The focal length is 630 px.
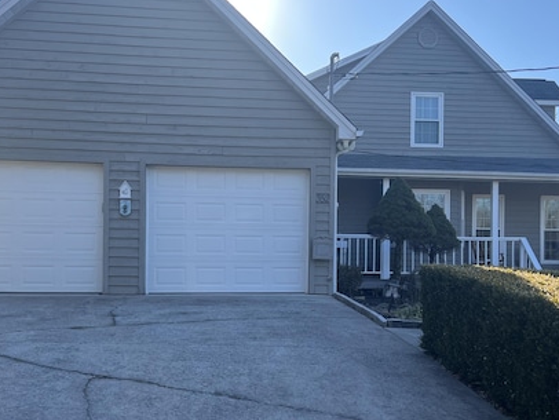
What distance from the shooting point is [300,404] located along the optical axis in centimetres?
515

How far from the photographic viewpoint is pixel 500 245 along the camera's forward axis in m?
14.9

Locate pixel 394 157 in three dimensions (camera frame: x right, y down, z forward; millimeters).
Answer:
(2850, -1288, 15738)

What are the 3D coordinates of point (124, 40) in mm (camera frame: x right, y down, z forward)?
(-2611, -2851, 10948)

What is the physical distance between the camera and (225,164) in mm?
10932

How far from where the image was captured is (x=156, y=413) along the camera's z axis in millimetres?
4749

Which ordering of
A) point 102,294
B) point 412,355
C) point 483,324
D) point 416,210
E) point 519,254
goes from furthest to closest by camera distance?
point 519,254 → point 416,210 → point 102,294 → point 412,355 → point 483,324

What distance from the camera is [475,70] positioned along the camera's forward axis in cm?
1669

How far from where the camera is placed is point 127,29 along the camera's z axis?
432 inches

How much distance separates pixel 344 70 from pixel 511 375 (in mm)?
13775

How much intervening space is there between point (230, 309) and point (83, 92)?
14.8 ft

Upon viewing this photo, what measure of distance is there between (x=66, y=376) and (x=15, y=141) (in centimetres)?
611

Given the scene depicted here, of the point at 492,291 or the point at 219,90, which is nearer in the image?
the point at 492,291

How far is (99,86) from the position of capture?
1083 centimetres

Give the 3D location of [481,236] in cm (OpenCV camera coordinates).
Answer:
(519, 67, 1618)

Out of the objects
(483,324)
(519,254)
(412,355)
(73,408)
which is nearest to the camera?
(73,408)

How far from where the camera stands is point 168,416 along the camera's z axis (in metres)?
4.71

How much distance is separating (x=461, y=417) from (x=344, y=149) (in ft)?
22.2

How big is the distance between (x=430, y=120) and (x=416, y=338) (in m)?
9.75

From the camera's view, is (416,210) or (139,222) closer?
(139,222)

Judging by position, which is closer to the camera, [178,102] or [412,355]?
[412,355]

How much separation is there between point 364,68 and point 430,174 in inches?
159

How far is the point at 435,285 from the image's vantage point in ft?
22.8
